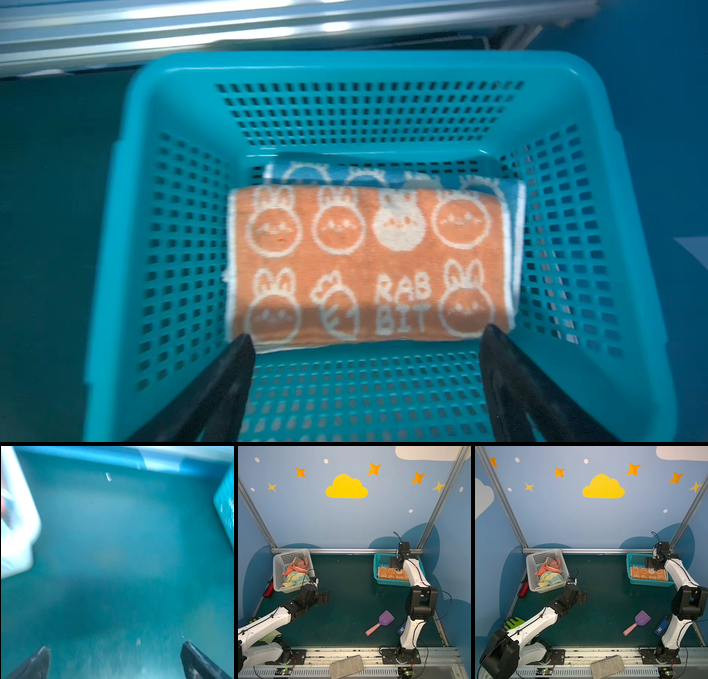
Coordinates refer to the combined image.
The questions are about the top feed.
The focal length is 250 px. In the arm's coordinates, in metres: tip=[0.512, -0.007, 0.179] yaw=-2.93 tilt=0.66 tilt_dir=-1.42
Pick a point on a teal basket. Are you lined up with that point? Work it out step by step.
Teal basket: at (114, 229)
Spot straight below the gripper: (346, 297)
Gap right in the picture ≈ -0.147 m
Gap up in the picture ≈ 0.049 m
Picture right, in the arm's axes = (cos(yaw), sin(yaw)) = (cos(-2.93), sin(-2.93)) = (-0.978, -0.210)
Picture up, in the arm's axes = (-sin(yaw), cos(yaw)) = (0.210, -0.978)
Move = gap right · picture right + gap up · picture up = -0.147 · (-0.978, -0.210) + 0.049 · (0.210, -0.978) = (0.154, -0.017) m
New position = tip + move = (0.512, -0.007) + (0.154, -0.017) = (0.666, -0.024) m
Distance to move = √(0.154² + (-0.017)²) = 0.155 m
Lined up (within 0.02 m)? 0.155 ≥ 0.02, so no
